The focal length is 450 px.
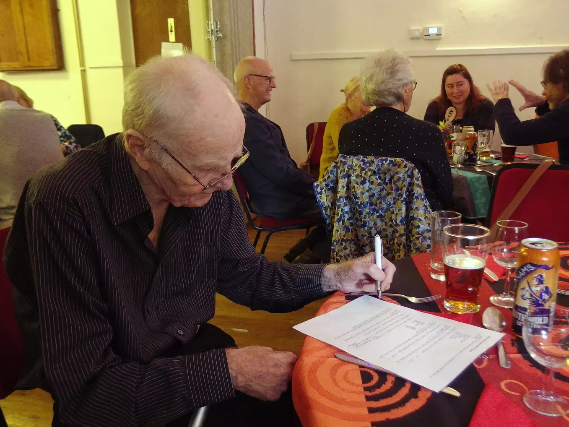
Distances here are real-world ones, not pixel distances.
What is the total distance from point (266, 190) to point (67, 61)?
416 centimetres

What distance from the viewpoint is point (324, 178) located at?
2.33 meters

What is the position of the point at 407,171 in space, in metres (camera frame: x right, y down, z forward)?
(0.56, -0.19, 2.05)

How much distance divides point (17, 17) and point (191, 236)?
229 inches

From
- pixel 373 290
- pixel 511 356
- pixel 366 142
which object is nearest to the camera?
pixel 511 356

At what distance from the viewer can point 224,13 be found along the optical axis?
408 centimetres

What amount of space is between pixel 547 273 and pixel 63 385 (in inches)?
35.6

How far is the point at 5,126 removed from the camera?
2.86m

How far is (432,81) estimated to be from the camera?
14.4 ft

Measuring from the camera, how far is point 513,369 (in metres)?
0.75

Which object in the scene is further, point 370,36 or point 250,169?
point 370,36

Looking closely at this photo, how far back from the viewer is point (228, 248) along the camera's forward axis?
4.08ft

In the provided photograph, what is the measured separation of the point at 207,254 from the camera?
120 cm

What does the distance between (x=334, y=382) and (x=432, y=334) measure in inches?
9.3

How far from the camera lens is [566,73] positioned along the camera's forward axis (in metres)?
2.45

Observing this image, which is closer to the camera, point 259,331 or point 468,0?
point 259,331

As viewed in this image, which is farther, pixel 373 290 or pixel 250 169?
pixel 250 169

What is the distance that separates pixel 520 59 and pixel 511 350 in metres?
4.10

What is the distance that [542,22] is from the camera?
3970mm

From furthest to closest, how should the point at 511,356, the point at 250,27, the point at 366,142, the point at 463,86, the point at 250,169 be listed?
1. the point at 250,27
2. the point at 463,86
3. the point at 250,169
4. the point at 366,142
5. the point at 511,356

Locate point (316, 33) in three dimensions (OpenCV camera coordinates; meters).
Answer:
(0.34, -1.88, 4.67)

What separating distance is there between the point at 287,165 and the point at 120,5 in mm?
3917

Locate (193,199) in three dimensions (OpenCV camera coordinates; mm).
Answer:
(-215, -34, 1075)
